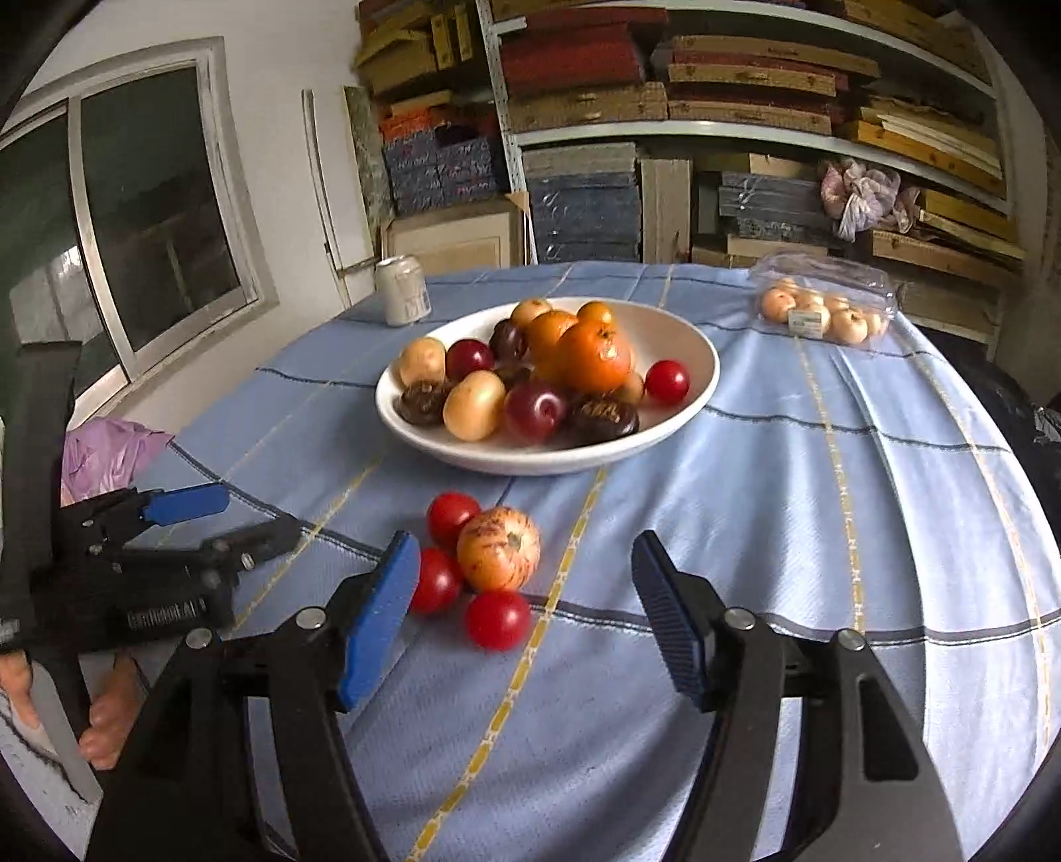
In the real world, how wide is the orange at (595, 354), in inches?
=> 1.6 in
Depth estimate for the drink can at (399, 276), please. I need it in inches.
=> 18.7 in
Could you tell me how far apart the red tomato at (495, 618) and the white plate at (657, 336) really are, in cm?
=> 27.4 cm
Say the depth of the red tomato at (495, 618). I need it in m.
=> 0.151 m
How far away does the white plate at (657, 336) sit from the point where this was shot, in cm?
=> 33.4 cm
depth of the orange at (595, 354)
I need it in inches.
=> 8.9 in
